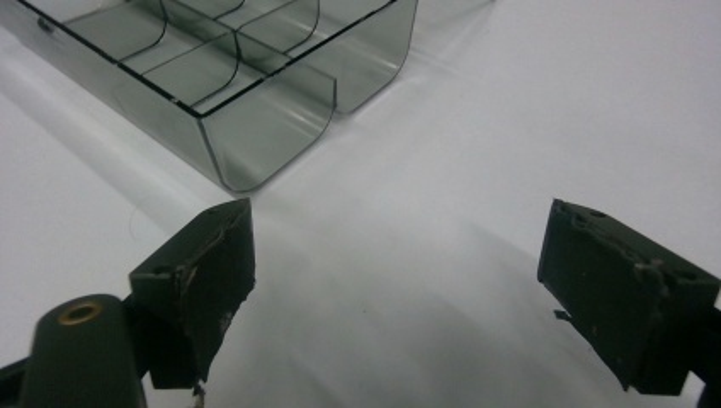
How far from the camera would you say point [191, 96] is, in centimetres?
17.8 centimetres.

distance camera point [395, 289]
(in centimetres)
12.5 centimetres.

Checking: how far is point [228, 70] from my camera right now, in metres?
0.189 metres.

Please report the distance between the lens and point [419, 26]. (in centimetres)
23.5 centimetres.

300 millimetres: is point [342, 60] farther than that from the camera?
No.

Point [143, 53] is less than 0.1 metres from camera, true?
No.

